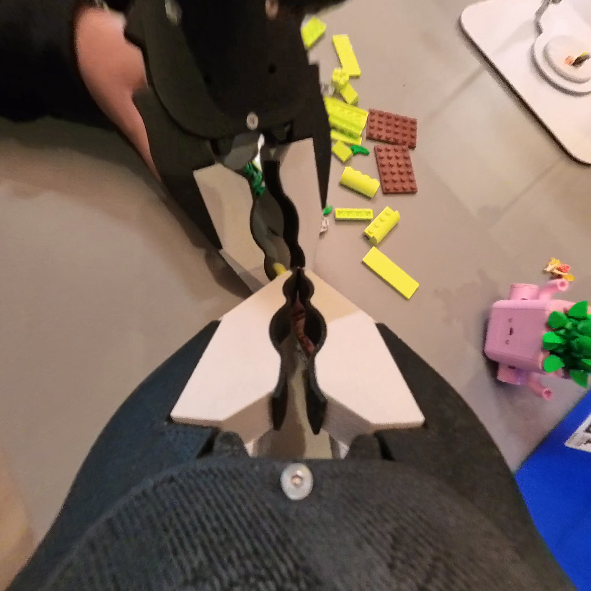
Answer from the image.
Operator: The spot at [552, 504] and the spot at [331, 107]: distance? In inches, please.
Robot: 13.0
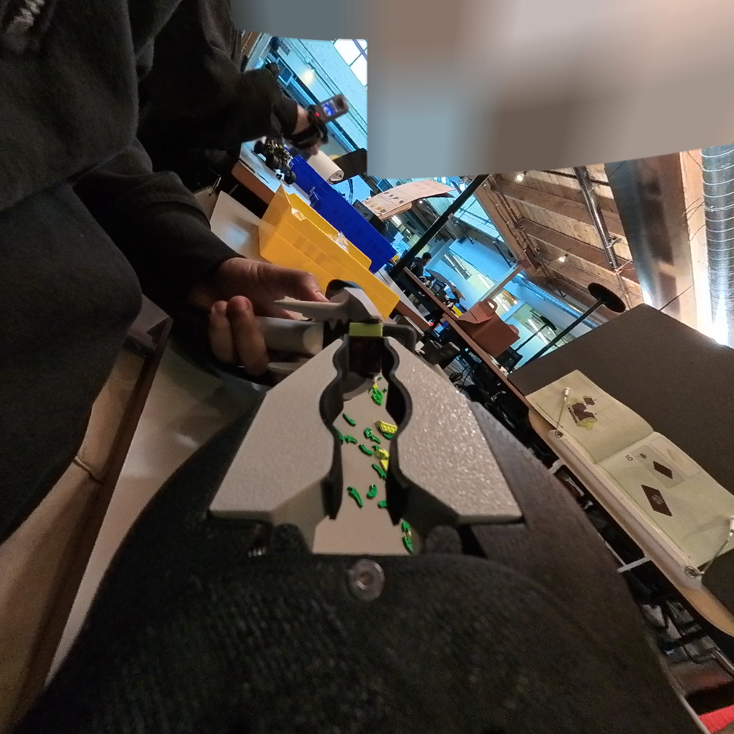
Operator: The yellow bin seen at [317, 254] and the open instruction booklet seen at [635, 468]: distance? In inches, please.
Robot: 23.0
